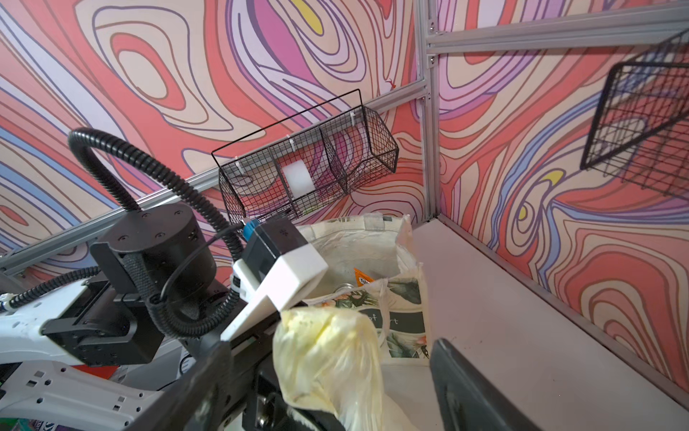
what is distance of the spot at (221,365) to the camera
Approx. 0.085 metres
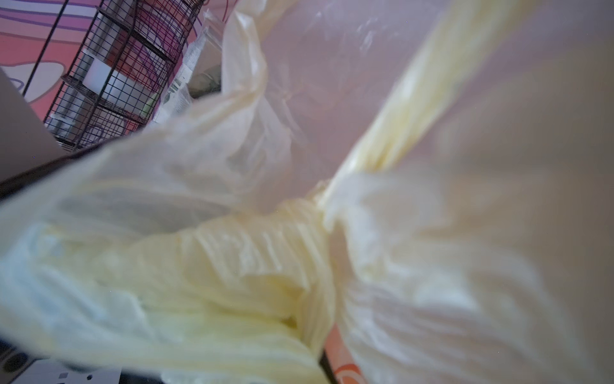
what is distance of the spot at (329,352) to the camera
Approx. 0.110 metres
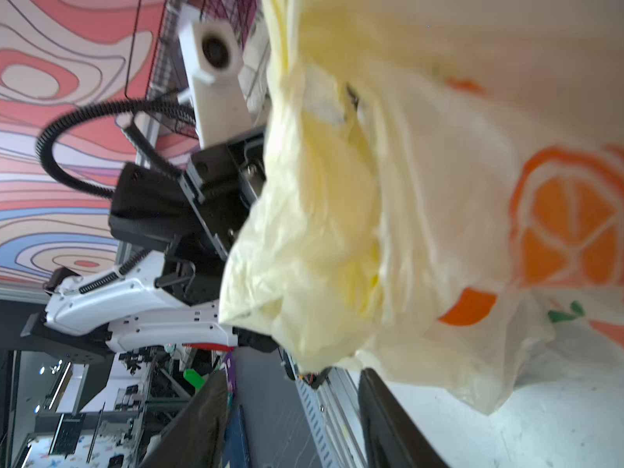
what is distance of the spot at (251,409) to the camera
Approx. 0.639 metres
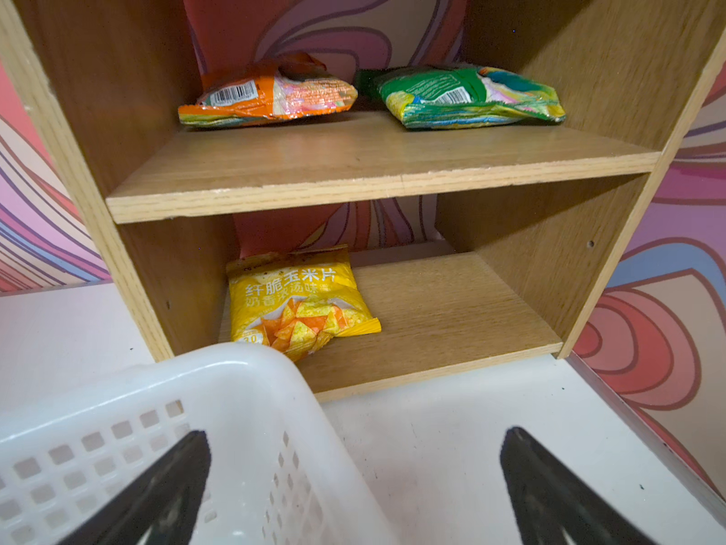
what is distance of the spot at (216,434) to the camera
Approx. 0.142 metres
